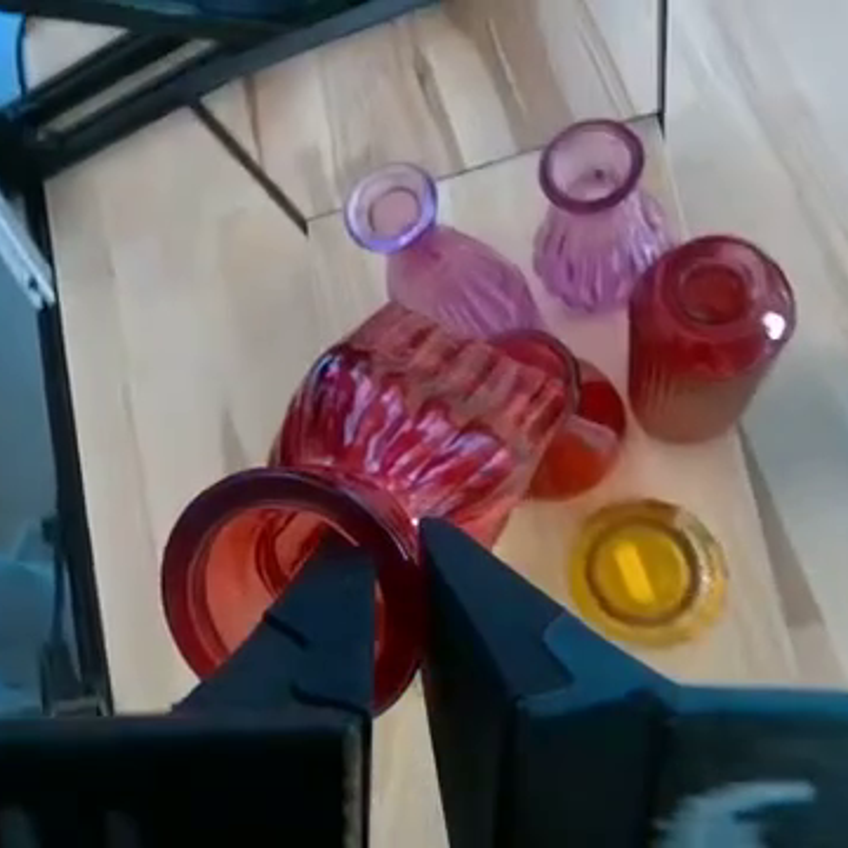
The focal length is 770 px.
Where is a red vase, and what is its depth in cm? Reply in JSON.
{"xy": [714, 302], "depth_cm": 24.5}
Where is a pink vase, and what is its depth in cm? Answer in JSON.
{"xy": [599, 243], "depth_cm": 30.6}
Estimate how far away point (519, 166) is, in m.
0.461
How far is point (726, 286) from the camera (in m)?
0.244
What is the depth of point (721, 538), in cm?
33.8
